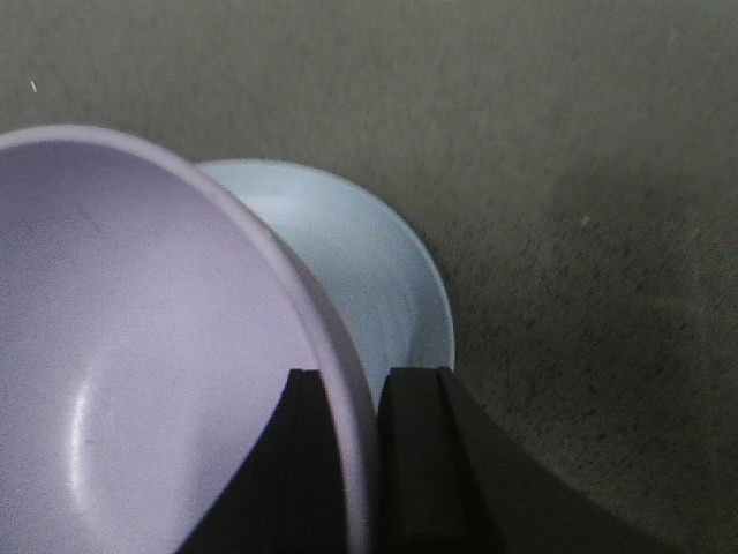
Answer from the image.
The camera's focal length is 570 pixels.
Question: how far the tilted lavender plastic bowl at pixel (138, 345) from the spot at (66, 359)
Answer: 2.0cm.

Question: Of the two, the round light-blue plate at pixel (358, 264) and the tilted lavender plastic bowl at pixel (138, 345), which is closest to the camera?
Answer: The tilted lavender plastic bowl.

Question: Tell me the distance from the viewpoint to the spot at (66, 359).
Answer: 15.3cm.

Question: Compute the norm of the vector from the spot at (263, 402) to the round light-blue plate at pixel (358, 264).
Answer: 16.5cm.

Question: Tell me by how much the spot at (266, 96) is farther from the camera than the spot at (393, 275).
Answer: 11.1cm.

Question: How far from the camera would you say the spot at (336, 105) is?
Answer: 39.4cm.

